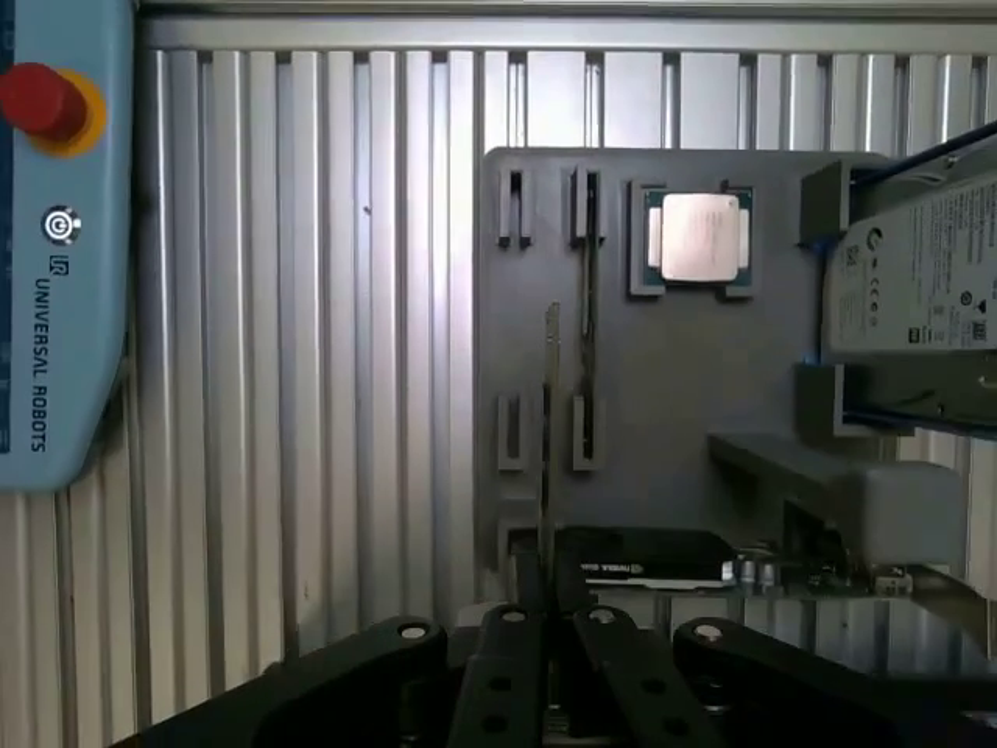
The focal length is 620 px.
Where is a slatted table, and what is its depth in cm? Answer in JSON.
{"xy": [313, 391], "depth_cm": 31.6}
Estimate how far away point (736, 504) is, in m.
0.31
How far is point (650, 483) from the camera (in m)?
0.31
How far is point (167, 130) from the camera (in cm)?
31.0
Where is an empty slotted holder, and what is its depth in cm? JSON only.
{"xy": [525, 215], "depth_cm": 30.1}
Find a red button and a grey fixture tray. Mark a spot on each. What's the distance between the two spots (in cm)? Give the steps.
Red button: pixel (42, 100), depth ≈ 24.8 cm
Grey fixture tray: pixel (670, 391), depth ≈ 30.9 cm
Gap in the image plane ≈ 29.8 cm
Depth gap = 30.9 − 24.8 = 6.1 cm
Total distance = √(gap in the image plane² + depth gap²) = √(29.8² + 6.1²) = 30.4 cm
